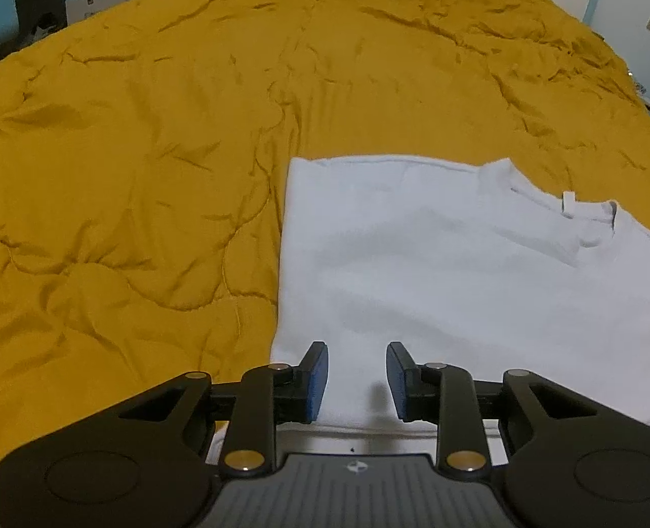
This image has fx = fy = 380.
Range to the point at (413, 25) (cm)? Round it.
roughly 74 cm
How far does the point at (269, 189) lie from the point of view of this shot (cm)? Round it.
roughly 29 cm
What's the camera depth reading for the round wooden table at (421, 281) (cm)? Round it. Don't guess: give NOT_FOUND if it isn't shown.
NOT_FOUND
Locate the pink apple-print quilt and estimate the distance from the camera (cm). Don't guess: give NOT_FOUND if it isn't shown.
NOT_FOUND
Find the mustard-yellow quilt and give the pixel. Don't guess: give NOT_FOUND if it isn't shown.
(151, 150)
